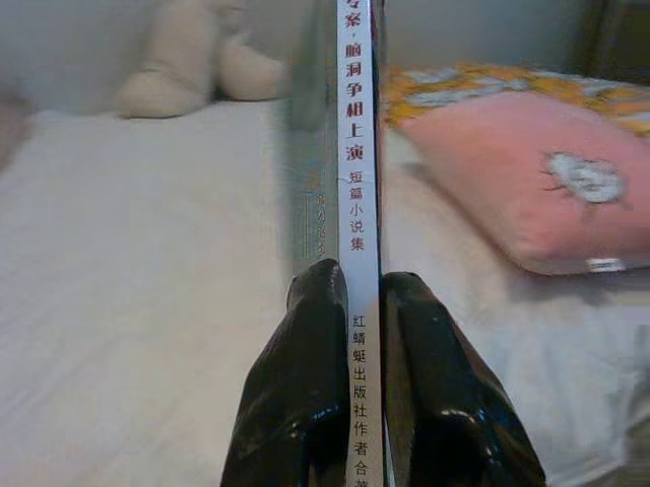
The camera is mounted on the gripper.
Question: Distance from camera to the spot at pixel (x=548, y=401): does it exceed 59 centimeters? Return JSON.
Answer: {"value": false}

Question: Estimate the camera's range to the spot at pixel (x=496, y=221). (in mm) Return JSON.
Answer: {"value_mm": 502}

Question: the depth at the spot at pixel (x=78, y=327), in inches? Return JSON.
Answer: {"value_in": 16.9}

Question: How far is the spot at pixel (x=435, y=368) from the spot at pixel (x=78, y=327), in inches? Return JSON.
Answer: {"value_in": 18.2}

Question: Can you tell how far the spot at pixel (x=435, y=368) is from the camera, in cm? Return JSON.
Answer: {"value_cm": 6.4}

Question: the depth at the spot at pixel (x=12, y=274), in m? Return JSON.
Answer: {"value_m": 0.518}

